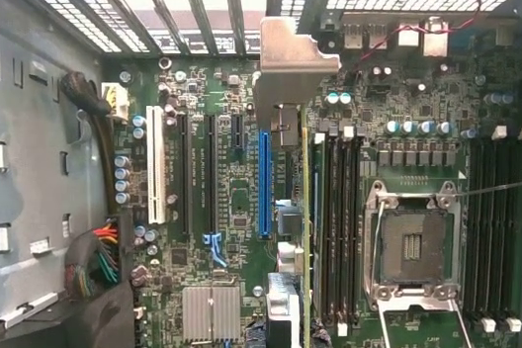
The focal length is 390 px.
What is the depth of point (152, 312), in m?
0.308
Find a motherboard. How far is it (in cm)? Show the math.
Position in the image: (404, 125)
Opposite edges: (133, 214), (521, 218)
Size in the image = √((521 − 133)² + (218 − 214)²) = 388 px
Physical size ≈ 30.4 cm
Depth = focal length × physical size ÷ size in the image = 390 × 30.4 ÷ 388 = 30.6 cm
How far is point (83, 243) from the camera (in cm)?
24.3
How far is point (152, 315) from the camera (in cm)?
30.8
